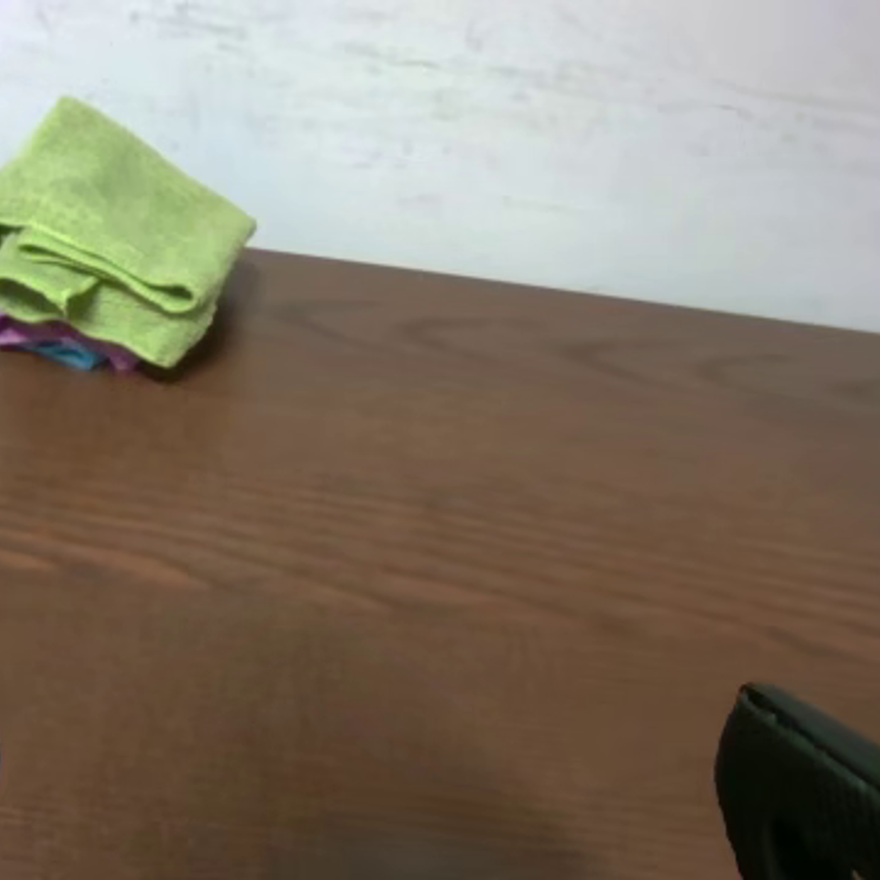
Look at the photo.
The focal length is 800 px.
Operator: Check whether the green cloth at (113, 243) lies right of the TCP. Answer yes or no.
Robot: no
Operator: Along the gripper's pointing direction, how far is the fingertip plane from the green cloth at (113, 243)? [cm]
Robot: 33.8
